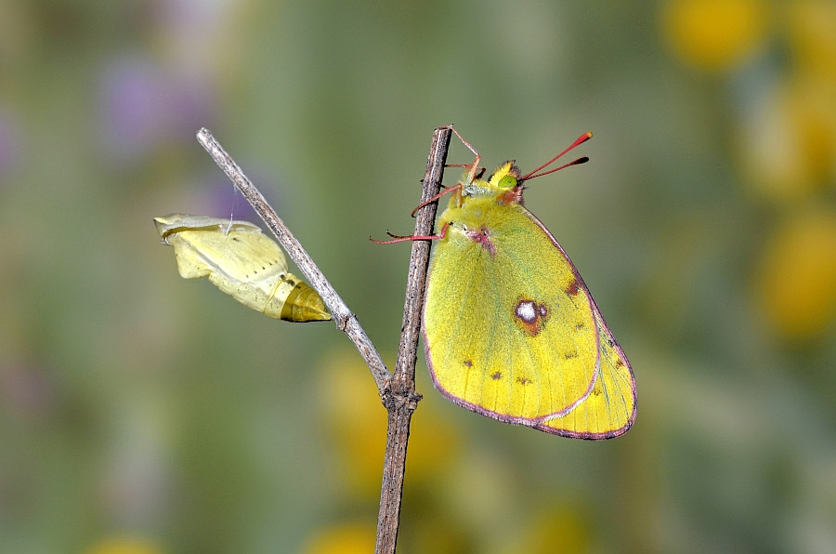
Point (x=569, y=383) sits 10.2 cm from the camera.
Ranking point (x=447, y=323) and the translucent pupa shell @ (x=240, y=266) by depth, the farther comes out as point (x=447, y=323).
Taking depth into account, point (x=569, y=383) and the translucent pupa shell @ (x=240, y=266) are 4.8 cm apart.
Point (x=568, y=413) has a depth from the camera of 9.8 cm.
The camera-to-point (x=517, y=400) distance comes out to 9.7 cm.
